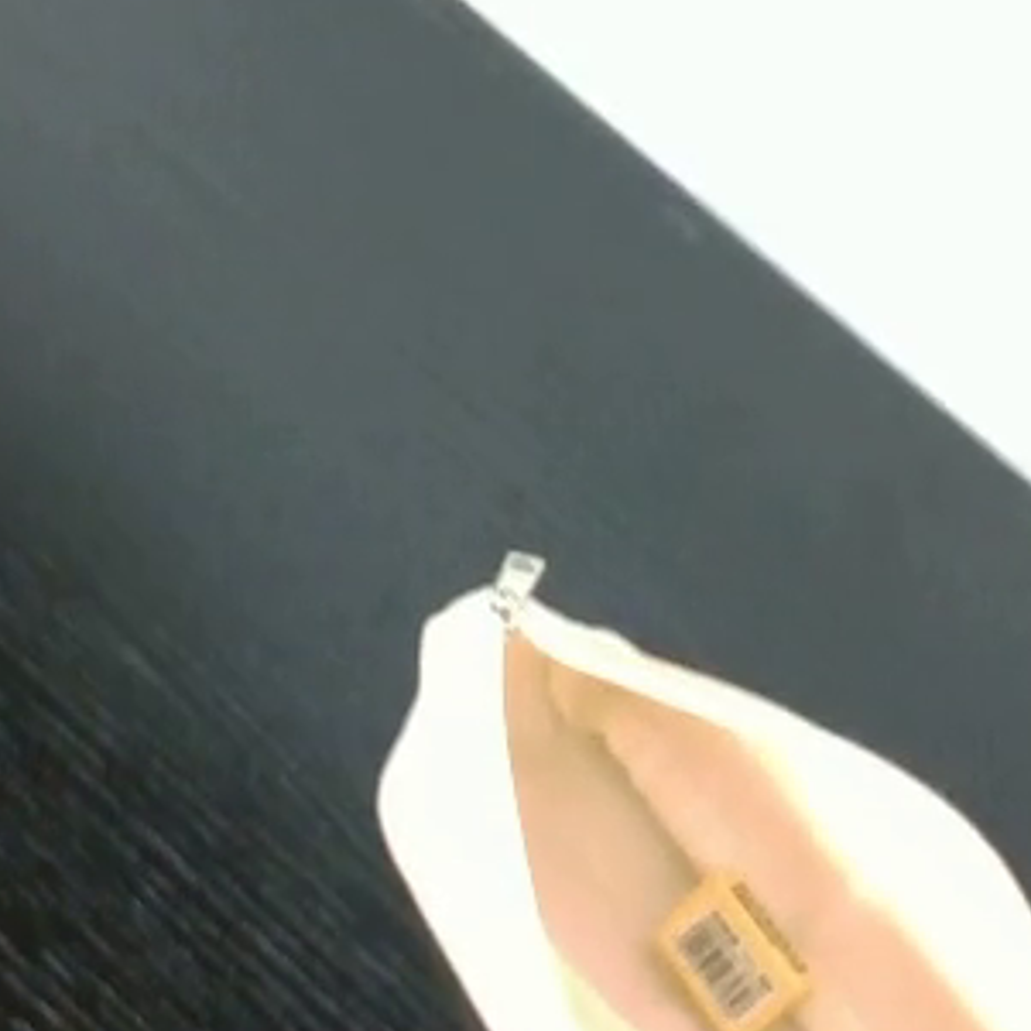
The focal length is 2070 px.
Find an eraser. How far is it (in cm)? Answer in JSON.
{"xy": [738, 960], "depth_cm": 45.3}
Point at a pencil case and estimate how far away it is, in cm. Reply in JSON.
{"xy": [446, 827], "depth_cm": 47.5}
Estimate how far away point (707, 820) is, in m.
0.474
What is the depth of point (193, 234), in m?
0.539
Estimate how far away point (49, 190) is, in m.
0.540
